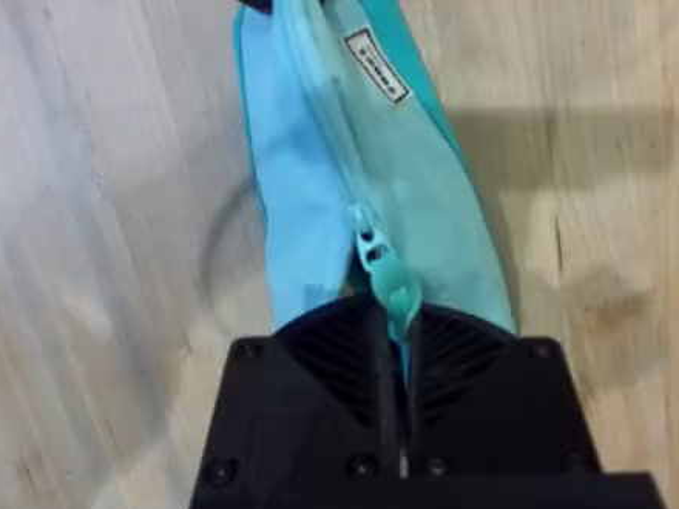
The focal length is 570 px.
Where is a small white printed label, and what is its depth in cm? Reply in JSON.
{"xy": [361, 43], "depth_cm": 22.1}
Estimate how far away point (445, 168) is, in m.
0.23
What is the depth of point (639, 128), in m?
0.28
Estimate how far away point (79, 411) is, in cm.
33.4
